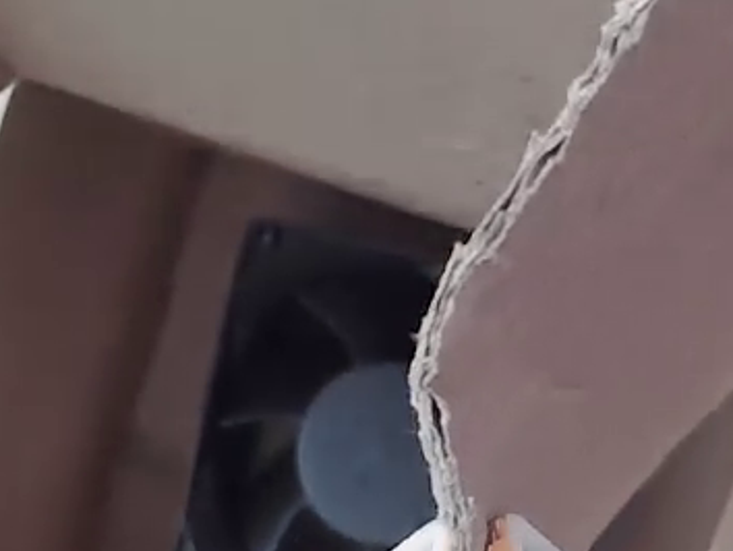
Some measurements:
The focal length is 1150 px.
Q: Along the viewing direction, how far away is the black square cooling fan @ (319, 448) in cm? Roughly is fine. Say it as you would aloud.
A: Twenty-six centimetres.
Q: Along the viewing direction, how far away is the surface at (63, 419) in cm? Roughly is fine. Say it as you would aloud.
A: Twenty-nine centimetres.
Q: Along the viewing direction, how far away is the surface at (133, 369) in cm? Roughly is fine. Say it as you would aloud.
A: Thirty-one centimetres.
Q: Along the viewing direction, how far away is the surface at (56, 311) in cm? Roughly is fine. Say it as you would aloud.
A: Twenty-seven centimetres.
